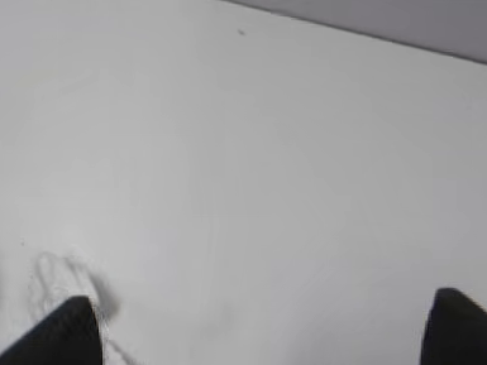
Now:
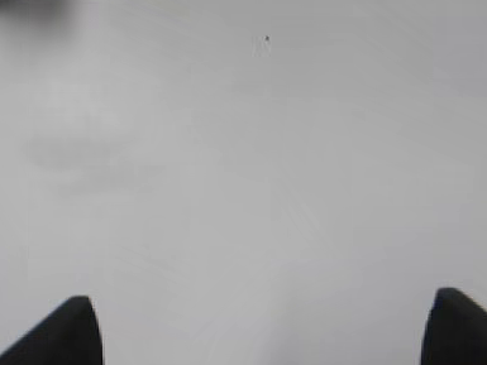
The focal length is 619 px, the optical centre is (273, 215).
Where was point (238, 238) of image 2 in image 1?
out of view
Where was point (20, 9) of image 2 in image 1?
out of view
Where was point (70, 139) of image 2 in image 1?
out of view
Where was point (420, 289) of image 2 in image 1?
out of view
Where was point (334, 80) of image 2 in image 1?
out of view
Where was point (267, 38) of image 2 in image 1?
out of view
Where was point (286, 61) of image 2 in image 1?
out of view
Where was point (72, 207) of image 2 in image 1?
out of view
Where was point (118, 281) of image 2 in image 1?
out of view
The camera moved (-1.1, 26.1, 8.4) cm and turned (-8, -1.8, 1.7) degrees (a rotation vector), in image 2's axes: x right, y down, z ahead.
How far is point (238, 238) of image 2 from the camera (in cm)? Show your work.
Same point in image 1: out of view, so can't triangulate
Depth ~ 31.7 cm
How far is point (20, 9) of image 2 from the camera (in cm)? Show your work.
Same point in image 1: out of view, so can't triangulate
Depth ~ 31.5 cm
